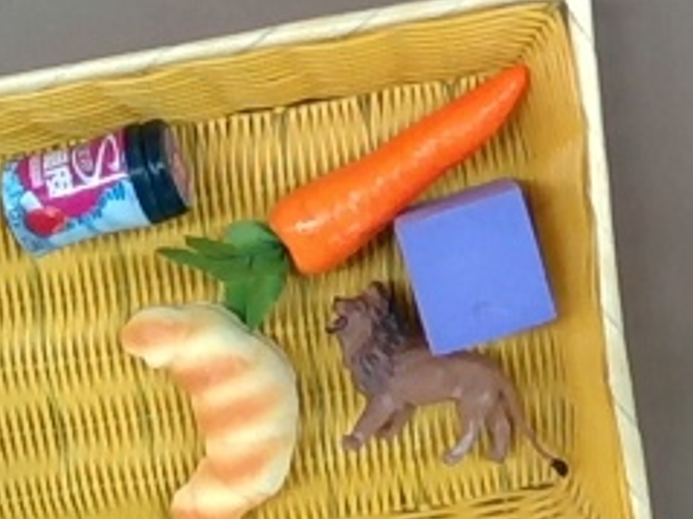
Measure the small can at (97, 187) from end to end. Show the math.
Real size ≈ 8.4 cm
Opposite edges: (8, 214), (183, 162)
Size in pixels = √((183 − 8)² + (214 − 162)²) = 183 px
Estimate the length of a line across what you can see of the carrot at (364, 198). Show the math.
Real size ≈ 12.3 cm
Opposite edges: (285, 246), (511, 110)
Size in pixels = √((511 − 285)² + (246 − 110)²) = 264 px
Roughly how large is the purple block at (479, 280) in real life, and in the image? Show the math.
Real size ≈ 6.7 cm
Opposite edges: (454, 196), (496, 338)
Size in pixels = √((496 − 454)² + (338 − 196)²) = 148 px
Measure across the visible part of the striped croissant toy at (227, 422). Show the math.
Real size ≈ 10.1 cm
Opposite edges: (191, 304), (252, 504)
Size in pixels = √((252 − 191)² + (504 − 304)²) = 209 px
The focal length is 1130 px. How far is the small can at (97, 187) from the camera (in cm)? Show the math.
Distance = focal length × real size ÷ size in pixels = 1130 × 8.4 ÷ 183 = 51.9 cm
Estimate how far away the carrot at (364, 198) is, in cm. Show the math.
Distance = focal length × real size ÷ size in pixels = 1130 × 12.3 ÷ 264 = 52.6 cm
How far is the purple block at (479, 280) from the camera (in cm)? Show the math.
Distance = focal length × real size ÷ size in pixels = 1130 × 6.7 ÷ 148 = 51.2 cm
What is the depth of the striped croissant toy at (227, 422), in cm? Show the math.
Distance = focal length × real size ÷ size in pixels = 1130 × 10.1 ÷ 209 = 54.6 cm
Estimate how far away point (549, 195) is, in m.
0.54
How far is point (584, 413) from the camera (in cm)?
53.8
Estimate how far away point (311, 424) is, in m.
0.57
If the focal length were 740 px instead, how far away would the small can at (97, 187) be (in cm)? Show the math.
Distance = focal length × real size ÷ size in pixels = 740 × 8.4 ÷ 183 = 34.0 cm
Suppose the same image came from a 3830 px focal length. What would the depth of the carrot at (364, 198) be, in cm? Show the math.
Distance = focal length × real size ÷ size in pixels = 3830 × 12.3 ÷ 264 = 178.4 cm
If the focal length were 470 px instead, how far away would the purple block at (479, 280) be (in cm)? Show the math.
Distance = focal length × real size ÷ size in pixels = 470 × 6.7 ÷ 148 = 21.3 cm
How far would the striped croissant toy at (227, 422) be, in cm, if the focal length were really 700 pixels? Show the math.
Distance = focal length × real size ÷ size in pixels = 700 × 10.1 ÷ 209 = 33.8 cm
